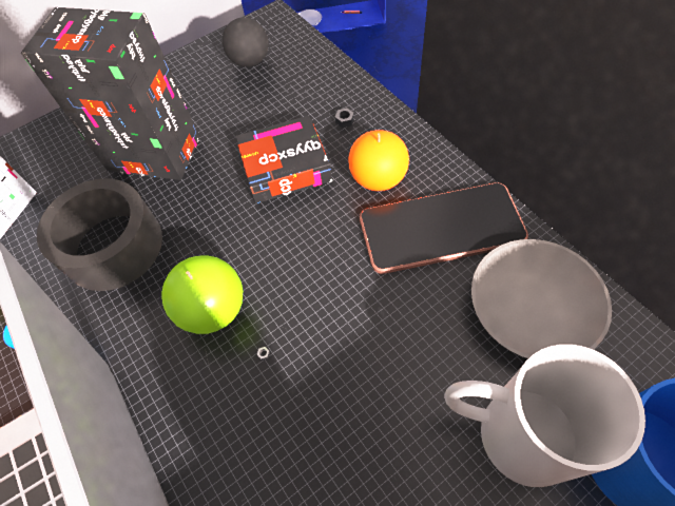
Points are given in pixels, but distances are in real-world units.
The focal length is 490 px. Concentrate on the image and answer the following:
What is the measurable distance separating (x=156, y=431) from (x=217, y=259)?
15.3cm

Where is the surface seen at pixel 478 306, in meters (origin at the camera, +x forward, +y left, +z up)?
(0.429, -0.122, -0.046)

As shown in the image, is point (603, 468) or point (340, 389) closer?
point (603, 468)

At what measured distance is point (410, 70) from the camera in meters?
1.907

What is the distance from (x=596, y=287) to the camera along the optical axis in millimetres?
433

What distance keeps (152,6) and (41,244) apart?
49.4 centimetres

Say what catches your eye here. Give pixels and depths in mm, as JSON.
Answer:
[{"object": "bowl", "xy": [540, 297], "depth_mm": 446}, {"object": "box", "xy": [115, 90], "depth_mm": 440}, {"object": "nut", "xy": [344, 114], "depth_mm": 575}, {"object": "ball", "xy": [245, 42], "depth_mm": 588}]

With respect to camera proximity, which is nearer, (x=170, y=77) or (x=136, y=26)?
(x=136, y=26)

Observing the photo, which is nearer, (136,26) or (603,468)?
(603,468)

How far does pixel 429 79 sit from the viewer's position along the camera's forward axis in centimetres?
103.3

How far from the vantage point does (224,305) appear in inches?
16.36

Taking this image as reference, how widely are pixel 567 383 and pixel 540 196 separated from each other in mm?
661

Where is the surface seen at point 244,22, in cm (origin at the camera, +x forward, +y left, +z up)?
(58.9, 11.1, 27.5)

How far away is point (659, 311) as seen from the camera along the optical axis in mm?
857

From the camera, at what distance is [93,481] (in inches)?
8.96

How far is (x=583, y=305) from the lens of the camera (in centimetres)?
43.6

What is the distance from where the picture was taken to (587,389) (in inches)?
13.61

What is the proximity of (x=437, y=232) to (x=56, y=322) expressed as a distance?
33.0 centimetres
